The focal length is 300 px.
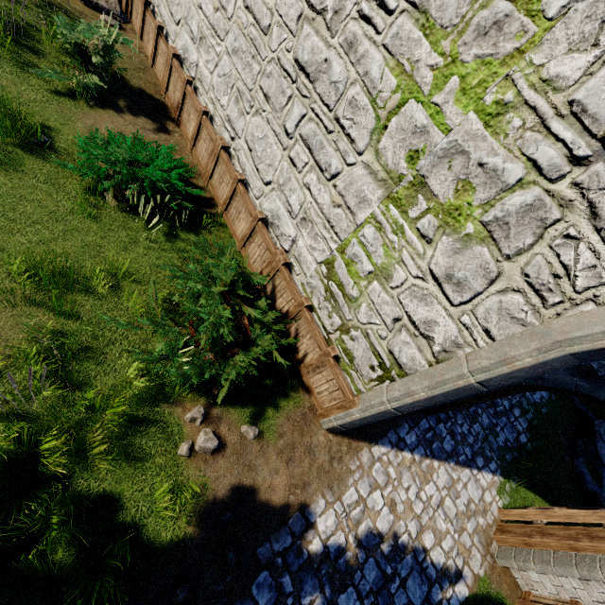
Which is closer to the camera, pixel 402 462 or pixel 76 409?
pixel 76 409

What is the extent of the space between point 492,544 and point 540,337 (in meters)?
6.26

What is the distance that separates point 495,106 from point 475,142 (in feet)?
1.11

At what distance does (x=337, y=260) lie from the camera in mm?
4957

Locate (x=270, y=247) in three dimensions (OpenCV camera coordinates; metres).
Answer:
(-0.62, -1.08, 5.91)

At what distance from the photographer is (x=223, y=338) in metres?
4.75

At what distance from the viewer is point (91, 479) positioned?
147 inches

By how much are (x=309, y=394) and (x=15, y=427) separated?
14.0ft

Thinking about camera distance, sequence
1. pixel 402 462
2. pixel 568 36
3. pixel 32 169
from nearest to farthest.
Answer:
pixel 568 36 < pixel 32 169 < pixel 402 462

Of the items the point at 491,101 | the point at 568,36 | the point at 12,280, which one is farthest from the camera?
the point at 12,280

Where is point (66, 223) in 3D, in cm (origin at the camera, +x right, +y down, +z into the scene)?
(-396, -133, 508)

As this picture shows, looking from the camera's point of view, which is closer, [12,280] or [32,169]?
[12,280]

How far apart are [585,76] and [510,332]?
2.39 meters

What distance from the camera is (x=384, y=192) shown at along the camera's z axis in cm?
416

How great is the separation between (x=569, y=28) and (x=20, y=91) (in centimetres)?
857

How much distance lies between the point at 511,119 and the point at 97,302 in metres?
5.84

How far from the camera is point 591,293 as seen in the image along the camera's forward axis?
280 centimetres

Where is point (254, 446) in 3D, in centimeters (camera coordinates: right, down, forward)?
(-78, 235, 493)

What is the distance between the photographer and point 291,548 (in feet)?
14.8

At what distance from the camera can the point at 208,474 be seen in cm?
441

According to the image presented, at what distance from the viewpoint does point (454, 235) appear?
3.58 metres

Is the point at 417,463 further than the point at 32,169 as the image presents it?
Yes

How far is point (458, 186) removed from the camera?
344 cm
